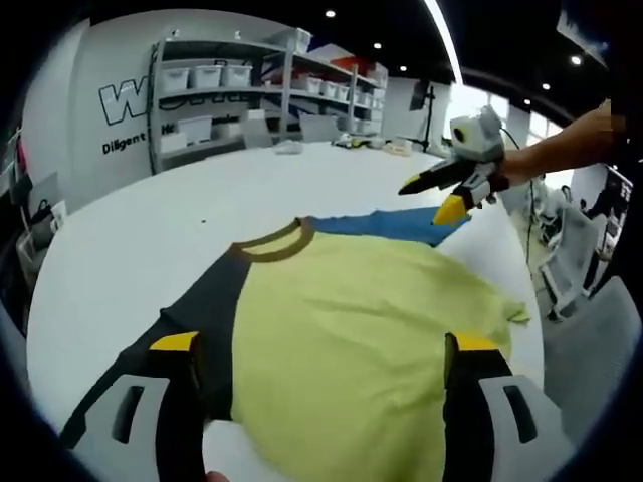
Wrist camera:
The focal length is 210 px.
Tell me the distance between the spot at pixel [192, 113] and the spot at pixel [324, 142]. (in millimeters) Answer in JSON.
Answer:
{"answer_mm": 1769}
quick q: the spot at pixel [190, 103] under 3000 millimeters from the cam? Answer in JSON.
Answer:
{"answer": true}
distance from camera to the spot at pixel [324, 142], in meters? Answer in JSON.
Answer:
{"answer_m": 1.403}
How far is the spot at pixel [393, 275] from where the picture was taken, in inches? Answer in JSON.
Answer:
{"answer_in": 10.5}
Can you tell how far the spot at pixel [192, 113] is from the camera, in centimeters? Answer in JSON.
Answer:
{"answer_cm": 179.8}
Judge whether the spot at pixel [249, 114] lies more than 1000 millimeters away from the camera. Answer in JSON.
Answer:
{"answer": true}
